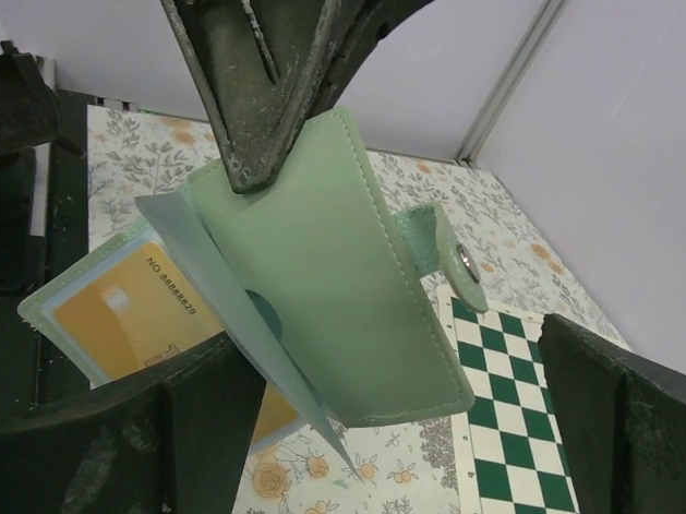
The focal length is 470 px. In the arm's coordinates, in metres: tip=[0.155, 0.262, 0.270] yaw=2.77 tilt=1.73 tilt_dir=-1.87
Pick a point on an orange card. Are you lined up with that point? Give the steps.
Orange card: at (135, 317)
Spot straight below the gripper: (404, 325)
Error right in the image ≈ -0.083 m
Error up in the image ≈ 0.012 m
Image right, in the arm's axes = (cos(yaw), sin(yaw)) = (cos(2.77), sin(2.77)) = (-0.932, 0.363)
Image up, in the arm's axes = (-sin(yaw), cos(yaw)) = (-0.363, -0.932)
Move = error right × image right + error up × image up = -0.083 × (-0.932, 0.363) + 0.012 × (-0.363, -0.932) = (0.073, -0.041) m
Target = tip + move = (0.155, 0.262) + (0.073, -0.041) = (0.228, 0.221) m
Length of the move = √(0.073² + (-0.041)²) = 0.084 m
Lined up (within 0.02 m)? 0.084 ≥ 0.02, so no
